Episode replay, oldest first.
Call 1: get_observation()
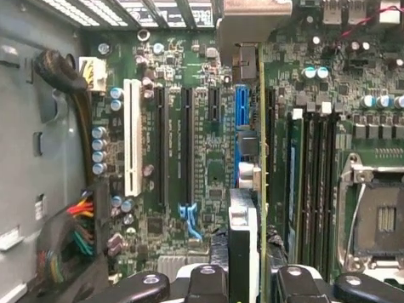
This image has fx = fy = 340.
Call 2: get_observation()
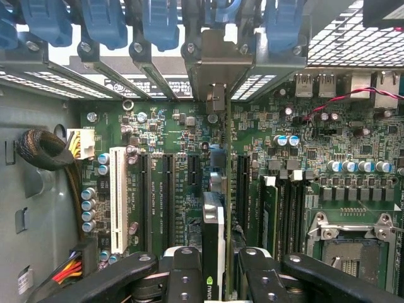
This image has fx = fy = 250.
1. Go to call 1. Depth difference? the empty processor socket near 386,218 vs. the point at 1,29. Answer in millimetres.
Roughly 81 millimetres farther from the camera.
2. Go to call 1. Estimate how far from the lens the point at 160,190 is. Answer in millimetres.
It's roughly 263 millimetres from the lens.
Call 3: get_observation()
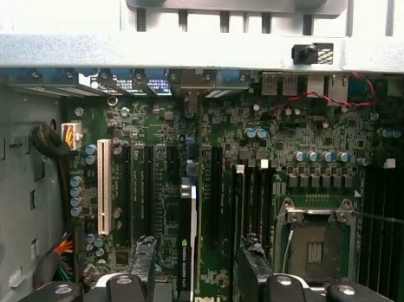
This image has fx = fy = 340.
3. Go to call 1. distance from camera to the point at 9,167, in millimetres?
It's roughly 182 millimetres from the lens.
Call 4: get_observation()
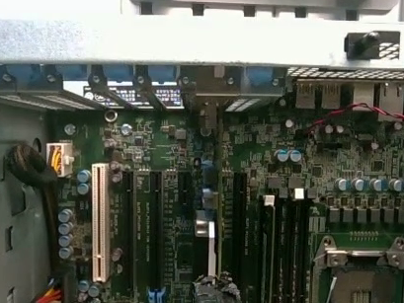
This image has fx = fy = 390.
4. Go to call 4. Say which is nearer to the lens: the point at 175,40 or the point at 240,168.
The point at 175,40, it seems.
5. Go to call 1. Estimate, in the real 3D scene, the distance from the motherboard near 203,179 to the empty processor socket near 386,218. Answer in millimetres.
147 millimetres or so.
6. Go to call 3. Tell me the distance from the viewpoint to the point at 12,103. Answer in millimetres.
215 millimetres, roughly.
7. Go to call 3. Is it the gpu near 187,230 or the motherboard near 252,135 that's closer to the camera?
The gpu.
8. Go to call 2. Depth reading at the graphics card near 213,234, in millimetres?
The graphics card near 213,234 sits about 130 millimetres away.
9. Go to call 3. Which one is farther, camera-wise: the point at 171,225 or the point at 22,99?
The point at 171,225 is further away.
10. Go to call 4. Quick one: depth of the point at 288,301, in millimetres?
About 289 millimetres.
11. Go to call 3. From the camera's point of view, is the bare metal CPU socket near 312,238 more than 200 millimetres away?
Yes
